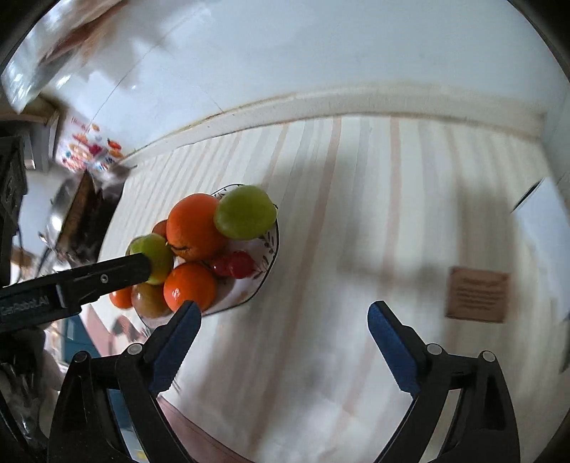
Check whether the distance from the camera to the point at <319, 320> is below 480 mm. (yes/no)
yes
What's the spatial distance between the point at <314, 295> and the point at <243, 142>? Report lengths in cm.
27.9 cm
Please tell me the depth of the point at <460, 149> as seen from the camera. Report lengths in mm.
187 mm
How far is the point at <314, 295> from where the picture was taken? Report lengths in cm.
21.1 cm
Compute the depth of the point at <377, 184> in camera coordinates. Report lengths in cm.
22.2 cm
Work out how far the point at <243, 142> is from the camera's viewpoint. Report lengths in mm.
347 mm
